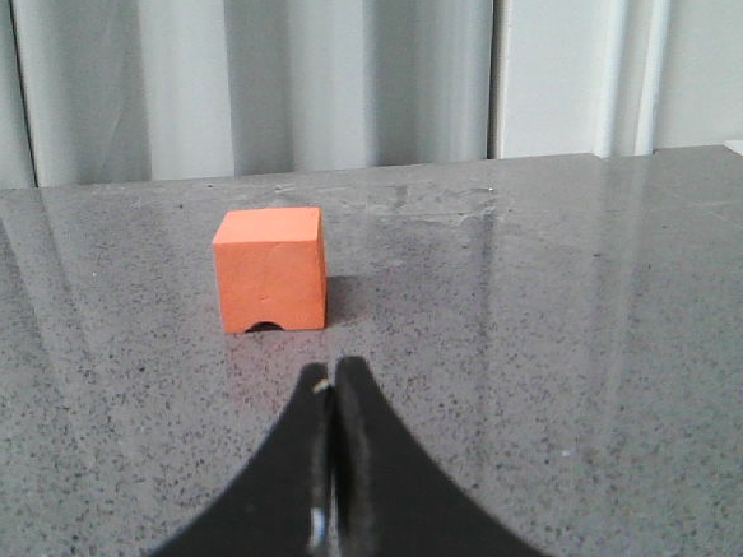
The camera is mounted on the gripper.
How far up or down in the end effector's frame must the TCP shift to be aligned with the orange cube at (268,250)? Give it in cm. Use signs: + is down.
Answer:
6.4
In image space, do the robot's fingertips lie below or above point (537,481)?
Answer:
above
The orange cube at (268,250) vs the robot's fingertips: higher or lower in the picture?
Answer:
higher
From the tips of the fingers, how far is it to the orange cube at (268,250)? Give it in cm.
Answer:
25.1
